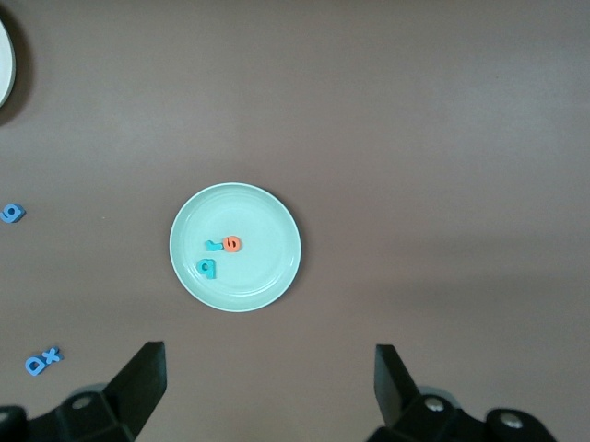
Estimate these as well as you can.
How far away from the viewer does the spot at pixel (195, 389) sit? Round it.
60cm
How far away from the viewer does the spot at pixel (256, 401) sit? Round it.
60cm
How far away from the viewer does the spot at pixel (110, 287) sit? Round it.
58cm
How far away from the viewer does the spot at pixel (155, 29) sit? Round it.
52cm
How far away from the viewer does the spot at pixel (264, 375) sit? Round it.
59cm
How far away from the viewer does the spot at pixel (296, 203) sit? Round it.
54cm
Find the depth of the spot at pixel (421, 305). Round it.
56cm
